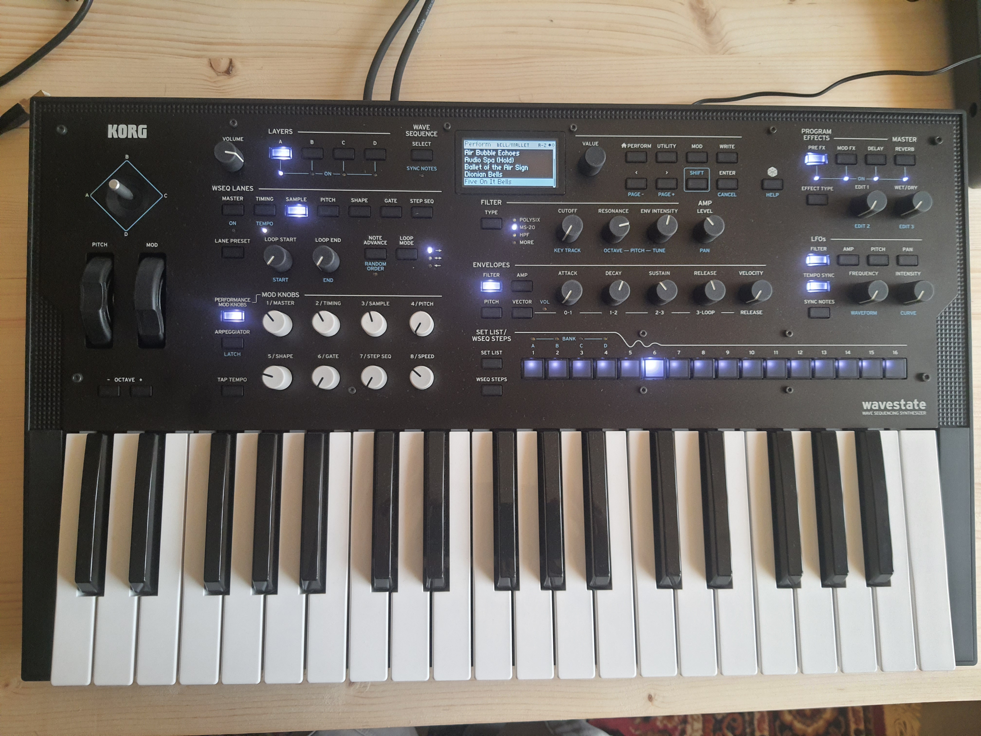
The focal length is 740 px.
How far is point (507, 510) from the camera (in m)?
0.421
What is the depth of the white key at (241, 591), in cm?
43.0
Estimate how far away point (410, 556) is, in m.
0.426
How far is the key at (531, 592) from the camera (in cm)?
43.6
